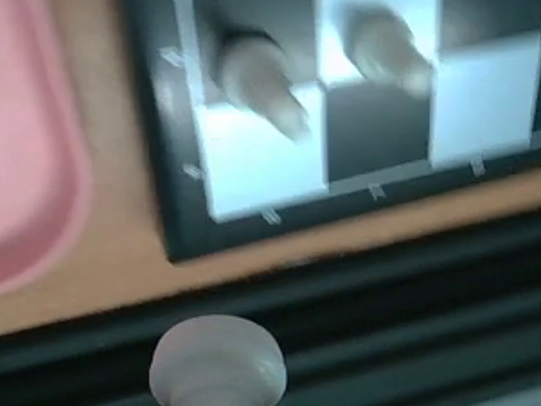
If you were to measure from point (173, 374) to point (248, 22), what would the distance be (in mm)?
94

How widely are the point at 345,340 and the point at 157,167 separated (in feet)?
0.379

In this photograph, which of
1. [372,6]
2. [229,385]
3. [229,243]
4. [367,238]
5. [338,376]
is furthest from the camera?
[338,376]

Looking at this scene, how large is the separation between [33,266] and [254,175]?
2.51 inches

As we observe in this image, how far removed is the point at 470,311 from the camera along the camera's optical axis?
270mm

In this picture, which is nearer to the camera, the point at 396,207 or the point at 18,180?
the point at 18,180

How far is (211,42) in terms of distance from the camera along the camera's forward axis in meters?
0.164

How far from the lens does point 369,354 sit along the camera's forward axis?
267 millimetres

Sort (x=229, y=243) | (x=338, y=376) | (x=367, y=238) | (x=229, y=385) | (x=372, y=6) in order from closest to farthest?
(x=229, y=385), (x=372, y=6), (x=229, y=243), (x=367, y=238), (x=338, y=376)

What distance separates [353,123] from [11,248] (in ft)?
0.322

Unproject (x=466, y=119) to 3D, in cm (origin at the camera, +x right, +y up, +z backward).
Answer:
(5.4, 2.3, -19.9)

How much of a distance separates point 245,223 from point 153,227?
0.029m

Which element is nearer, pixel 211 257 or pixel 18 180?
pixel 18 180

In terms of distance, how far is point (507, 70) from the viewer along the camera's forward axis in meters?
0.194

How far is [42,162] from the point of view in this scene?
0.180 m

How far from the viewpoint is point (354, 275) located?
0.255 meters

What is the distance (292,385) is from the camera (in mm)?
262

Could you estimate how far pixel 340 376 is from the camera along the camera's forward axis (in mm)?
268

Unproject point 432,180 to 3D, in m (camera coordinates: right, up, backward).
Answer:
(0.046, 0.006, -0.207)

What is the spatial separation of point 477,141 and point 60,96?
11.6cm

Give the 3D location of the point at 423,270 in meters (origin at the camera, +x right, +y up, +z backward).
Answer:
(0.057, -0.025, -0.269)

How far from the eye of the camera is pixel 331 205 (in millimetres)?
200

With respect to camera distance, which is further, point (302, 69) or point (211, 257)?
point (211, 257)
